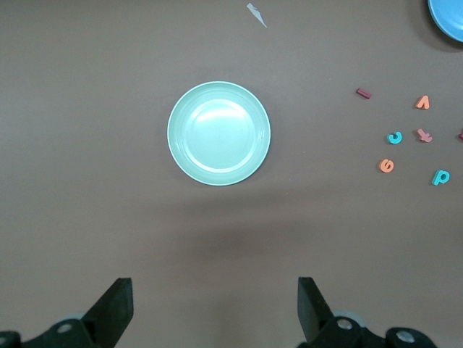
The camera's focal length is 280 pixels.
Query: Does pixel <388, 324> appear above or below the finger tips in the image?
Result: below
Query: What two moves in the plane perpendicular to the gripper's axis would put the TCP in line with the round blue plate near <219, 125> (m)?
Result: left: 0.018 m and up: 0.130 m
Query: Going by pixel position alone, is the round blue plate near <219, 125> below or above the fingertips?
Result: above
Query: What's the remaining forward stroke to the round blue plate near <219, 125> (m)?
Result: 0.400 m
